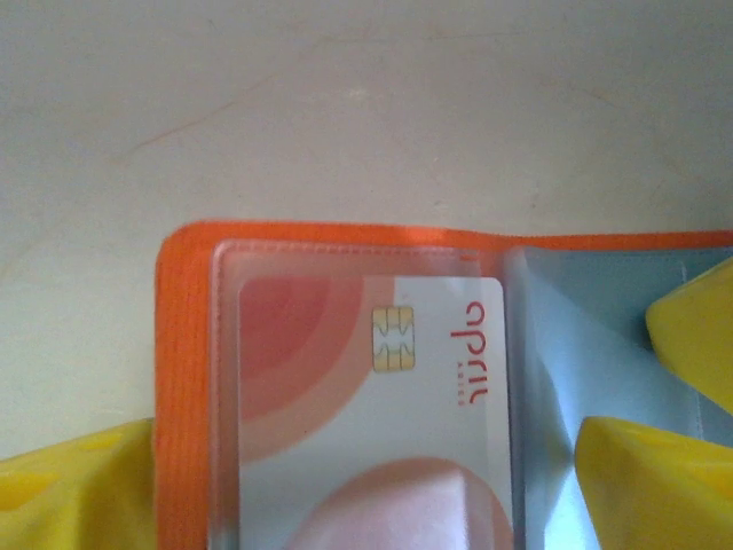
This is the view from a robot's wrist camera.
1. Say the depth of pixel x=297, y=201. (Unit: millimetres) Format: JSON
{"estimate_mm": 103}
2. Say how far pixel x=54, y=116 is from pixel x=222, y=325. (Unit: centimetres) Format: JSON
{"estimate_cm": 6.3}
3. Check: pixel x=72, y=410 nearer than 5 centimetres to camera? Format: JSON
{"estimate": false}
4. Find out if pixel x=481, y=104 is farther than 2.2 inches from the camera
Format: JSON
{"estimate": true}
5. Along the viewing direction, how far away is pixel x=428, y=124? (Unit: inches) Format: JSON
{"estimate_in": 4.3}
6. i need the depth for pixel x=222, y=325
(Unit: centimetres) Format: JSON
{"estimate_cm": 8.4}
